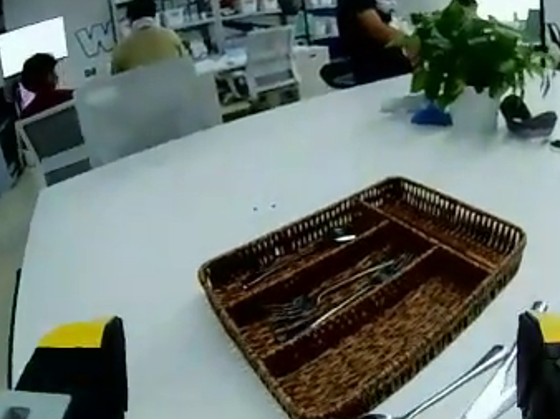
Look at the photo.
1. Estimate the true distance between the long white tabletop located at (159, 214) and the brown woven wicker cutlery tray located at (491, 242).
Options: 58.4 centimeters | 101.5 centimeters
58.4 centimeters
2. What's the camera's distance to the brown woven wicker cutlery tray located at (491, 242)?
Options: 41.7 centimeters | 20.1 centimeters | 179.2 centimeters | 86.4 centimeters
41.7 centimeters
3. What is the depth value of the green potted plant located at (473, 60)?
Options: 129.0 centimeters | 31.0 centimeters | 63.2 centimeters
63.2 centimeters
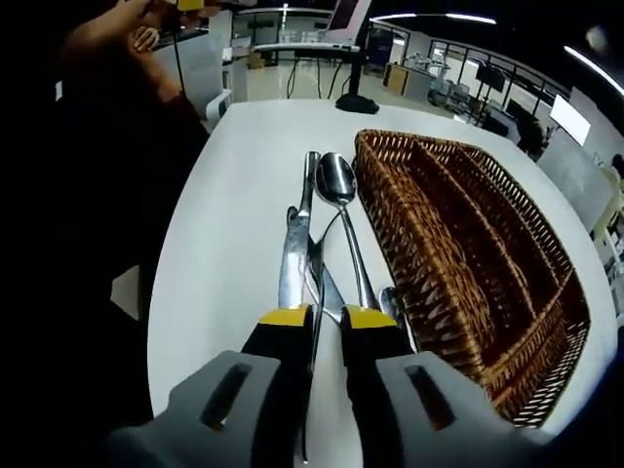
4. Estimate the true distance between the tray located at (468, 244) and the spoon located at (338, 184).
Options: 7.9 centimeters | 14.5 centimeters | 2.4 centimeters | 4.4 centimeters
14.5 centimeters
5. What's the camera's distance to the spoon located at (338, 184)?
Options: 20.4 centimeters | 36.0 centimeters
20.4 centimeters
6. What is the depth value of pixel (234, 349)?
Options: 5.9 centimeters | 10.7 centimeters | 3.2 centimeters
10.7 centimeters
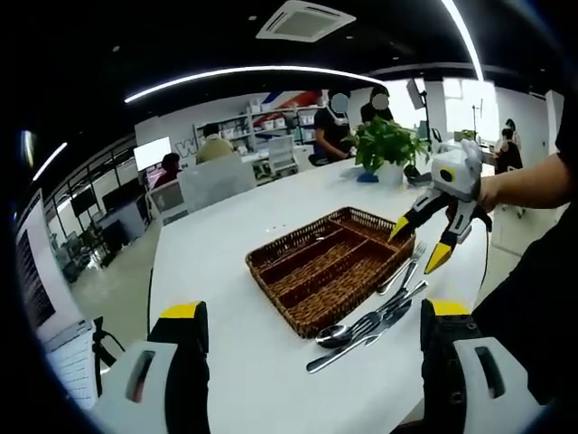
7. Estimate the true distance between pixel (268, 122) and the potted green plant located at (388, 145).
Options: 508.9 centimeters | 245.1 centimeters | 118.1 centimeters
508.9 centimeters
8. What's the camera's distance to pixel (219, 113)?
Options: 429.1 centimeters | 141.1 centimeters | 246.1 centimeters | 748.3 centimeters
429.1 centimeters
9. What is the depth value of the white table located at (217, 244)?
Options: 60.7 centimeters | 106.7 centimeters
60.7 centimeters
